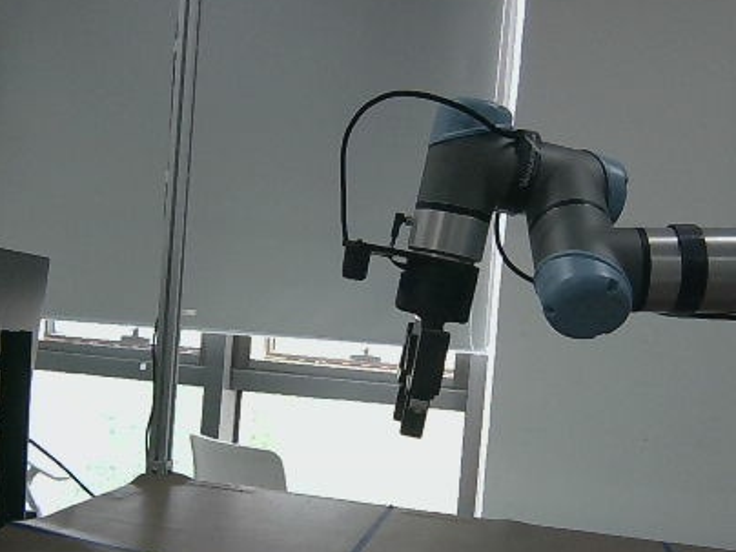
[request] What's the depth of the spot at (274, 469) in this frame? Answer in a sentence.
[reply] The distance between the lens and the spot at (274, 469) is 2.12 m.
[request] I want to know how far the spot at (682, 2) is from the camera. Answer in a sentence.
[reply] The scene depth at the spot at (682, 2) is 2.50 m.
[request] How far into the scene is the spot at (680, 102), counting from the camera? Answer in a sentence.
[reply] The camera is separated from the spot at (680, 102) by 2.49 m.
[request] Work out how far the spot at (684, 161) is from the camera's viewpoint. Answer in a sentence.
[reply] In camera coordinates, the spot at (684, 161) has a depth of 2.49 m.
